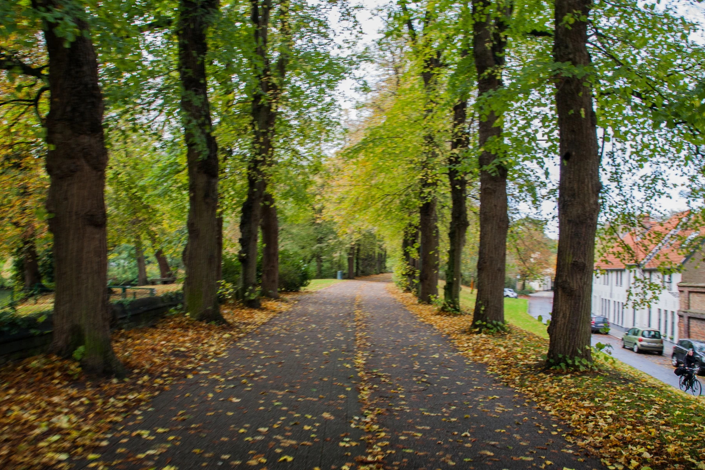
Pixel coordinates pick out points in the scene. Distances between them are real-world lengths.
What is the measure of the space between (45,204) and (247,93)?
798cm

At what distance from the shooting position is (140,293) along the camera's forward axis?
60.5 feet

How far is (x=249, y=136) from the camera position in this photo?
1677cm

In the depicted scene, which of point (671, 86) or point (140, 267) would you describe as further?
point (140, 267)

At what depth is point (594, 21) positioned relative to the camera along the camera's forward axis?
991cm

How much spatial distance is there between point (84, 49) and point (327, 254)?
4470 centimetres

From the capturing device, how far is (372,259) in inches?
2743

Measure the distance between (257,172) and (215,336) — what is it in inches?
275

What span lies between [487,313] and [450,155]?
6.27 metres

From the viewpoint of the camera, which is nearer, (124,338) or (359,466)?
(359,466)

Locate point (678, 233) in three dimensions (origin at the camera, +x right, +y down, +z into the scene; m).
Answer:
(7.01, -0.03, 11.16)

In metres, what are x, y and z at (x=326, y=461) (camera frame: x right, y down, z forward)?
(-0.24, 2.11, 4.87)

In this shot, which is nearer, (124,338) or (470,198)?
(124,338)

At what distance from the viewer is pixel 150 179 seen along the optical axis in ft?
53.9

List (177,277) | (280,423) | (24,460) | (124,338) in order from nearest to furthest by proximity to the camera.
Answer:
(24,460)
(280,423)
(124,338)
(177,277)

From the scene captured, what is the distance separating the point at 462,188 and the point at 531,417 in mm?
13032

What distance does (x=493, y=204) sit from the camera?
13631mm

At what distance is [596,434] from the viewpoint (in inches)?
229

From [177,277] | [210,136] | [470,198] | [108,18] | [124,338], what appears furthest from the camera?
[177,277]

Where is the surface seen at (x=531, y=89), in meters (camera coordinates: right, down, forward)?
(3.01, -2.44, 8.80)

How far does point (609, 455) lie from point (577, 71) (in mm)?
5188

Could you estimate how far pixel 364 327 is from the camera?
50.2 ft

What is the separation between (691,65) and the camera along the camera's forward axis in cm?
973
